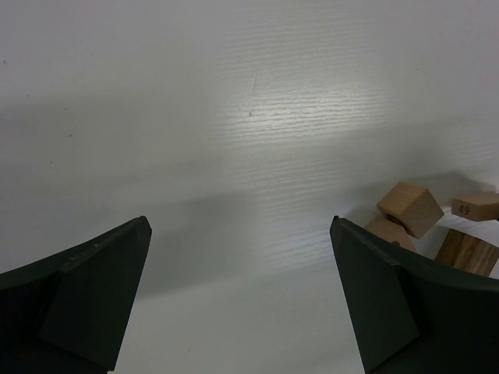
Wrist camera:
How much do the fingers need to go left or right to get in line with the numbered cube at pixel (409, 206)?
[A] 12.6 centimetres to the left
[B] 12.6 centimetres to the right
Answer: [B]
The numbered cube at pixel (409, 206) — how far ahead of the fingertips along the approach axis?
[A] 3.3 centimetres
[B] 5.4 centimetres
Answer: [B]
